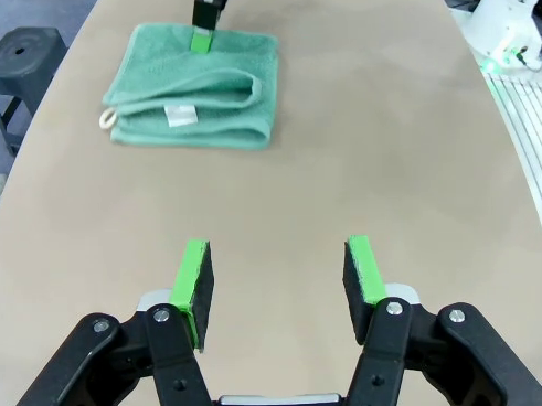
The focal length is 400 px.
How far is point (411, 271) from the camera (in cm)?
34.9
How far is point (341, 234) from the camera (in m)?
0.367
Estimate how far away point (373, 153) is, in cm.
42.9
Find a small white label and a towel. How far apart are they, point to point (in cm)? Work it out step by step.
Small white label: pixel (182, 114), depth ≈ 41.9 cm
Towel: pixel (197, 91), depth ≈ 43.9 cm
Difference in the image plane ≈ 3.0 cm
Depth difference = 43.9 - 41.9 = 2.0 cm
Straight-line distance = sqrt(difference in the image plane^2 + depth difference^2) = sqrt(3.0^2 + 2.0^2) = 3.6 cm
